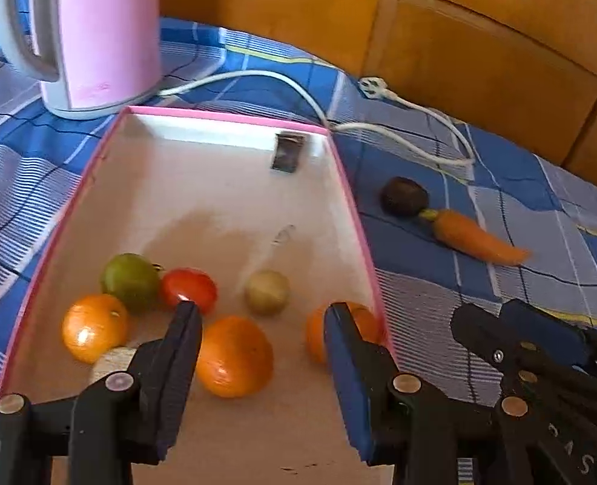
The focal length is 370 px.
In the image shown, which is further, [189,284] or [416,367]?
[416,367]

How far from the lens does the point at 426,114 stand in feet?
1.480

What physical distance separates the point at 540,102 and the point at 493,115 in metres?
0.089

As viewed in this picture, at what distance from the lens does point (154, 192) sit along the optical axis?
0.864ft

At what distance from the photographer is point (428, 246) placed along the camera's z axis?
0.302 meters

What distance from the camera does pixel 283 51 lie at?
1.512 feet

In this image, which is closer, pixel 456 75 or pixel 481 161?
pixel 481 161

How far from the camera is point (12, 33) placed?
19.6cm

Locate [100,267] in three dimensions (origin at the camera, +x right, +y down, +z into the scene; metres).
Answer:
(-0.122, 0.017, 0.207)

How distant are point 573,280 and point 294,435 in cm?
33.1

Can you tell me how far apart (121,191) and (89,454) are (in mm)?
235

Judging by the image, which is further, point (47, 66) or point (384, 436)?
point (47, 66)

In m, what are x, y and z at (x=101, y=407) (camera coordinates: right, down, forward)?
(-0.040, 0.036, 0.065)

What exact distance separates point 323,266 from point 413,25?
1.235ft

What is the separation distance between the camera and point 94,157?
23.4cm

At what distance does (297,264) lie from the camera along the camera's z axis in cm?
25.1

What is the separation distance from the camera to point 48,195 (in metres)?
0.240

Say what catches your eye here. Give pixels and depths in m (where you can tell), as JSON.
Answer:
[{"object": "dark cylinder", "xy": [288, 151], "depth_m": 0.299}, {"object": "red tomato", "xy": [190, 287], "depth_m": 0.193}, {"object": "green fruit", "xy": [129, 281], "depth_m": 0.178}, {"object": "small yellowish fruit", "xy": [268, 290], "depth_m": 0.208}, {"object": "pink-rimmed tray", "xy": [349, 186]}]
